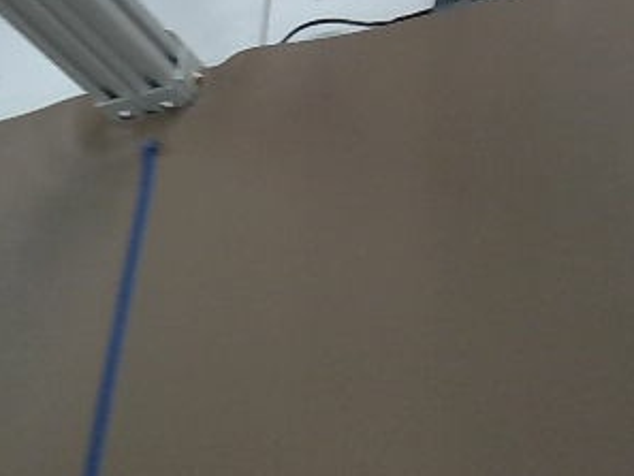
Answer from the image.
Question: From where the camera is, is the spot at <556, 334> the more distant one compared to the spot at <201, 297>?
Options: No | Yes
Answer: No

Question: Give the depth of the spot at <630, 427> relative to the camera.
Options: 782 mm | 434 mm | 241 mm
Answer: 434 mm

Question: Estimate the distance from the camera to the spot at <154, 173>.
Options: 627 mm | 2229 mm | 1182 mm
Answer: 627 mm

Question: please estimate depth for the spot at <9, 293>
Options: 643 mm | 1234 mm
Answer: 643 mm

